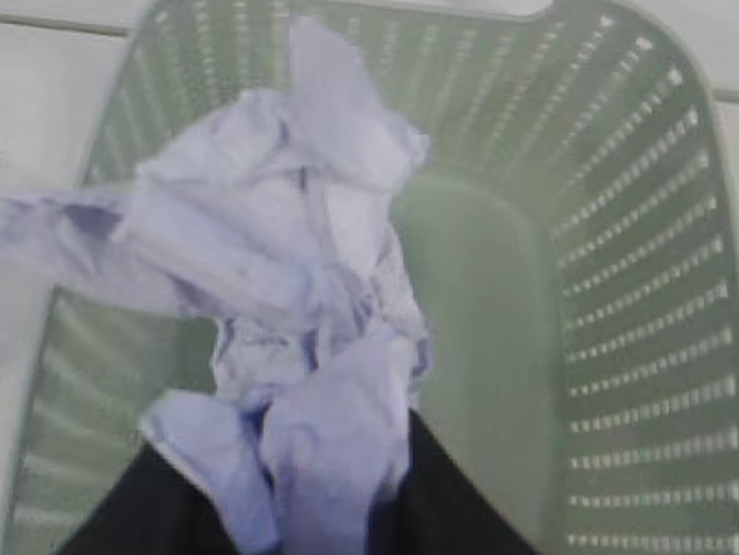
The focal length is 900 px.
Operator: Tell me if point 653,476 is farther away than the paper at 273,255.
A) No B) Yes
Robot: B
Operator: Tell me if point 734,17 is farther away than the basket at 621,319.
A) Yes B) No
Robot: A
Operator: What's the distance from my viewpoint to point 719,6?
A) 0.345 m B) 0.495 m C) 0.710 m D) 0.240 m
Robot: A
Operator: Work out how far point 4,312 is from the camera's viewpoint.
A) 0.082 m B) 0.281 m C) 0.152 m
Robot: B
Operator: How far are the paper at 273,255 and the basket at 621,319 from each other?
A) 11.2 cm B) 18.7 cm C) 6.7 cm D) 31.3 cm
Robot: B
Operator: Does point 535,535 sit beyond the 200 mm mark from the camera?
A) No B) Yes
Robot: B
